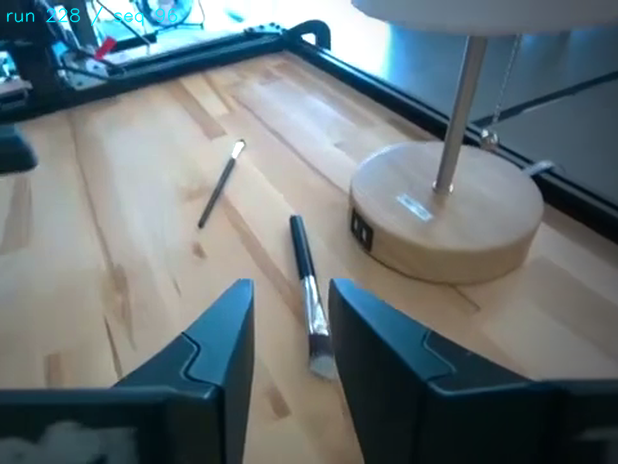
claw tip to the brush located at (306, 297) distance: 7.1 inches
